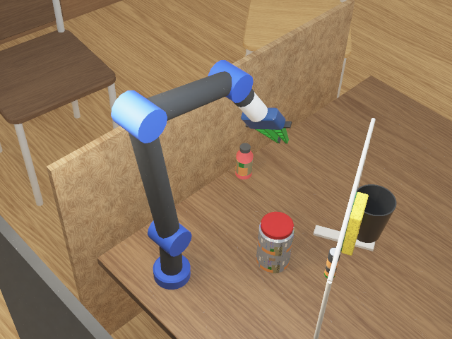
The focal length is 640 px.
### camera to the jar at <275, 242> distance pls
About 1.5 m.

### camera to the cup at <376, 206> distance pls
About 1.4 m.

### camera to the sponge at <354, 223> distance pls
About 1.2 m.

